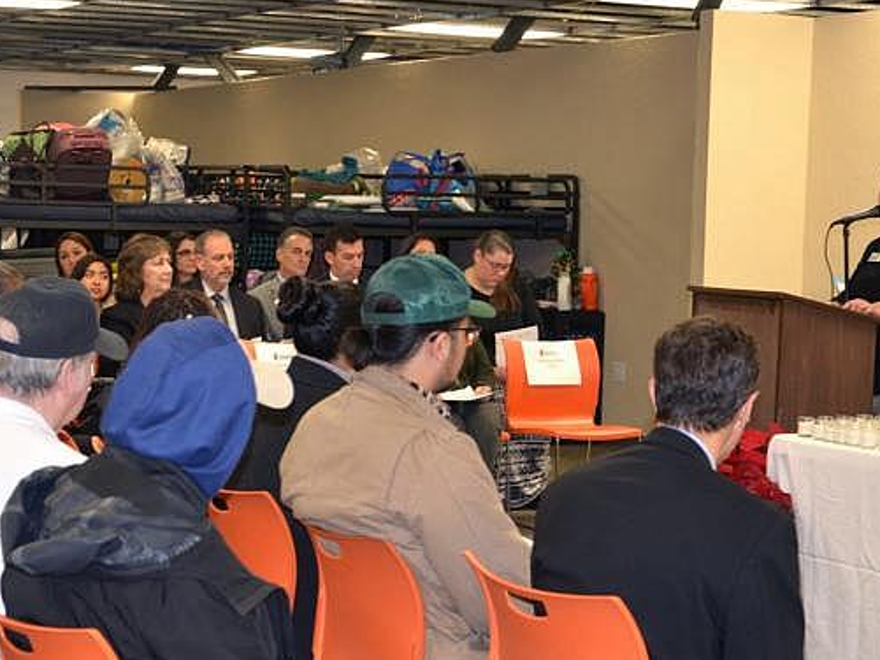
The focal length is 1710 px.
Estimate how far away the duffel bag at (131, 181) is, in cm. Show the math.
Opposite edges: (129, 159), (129, 203)
Real size ≈ 25.9 cm
Size in pixels = 203 - 159 = 44 px
Depth = focal length × real size / size in pixels = 1710 × 25.9 / 44 = 1006.6 cm
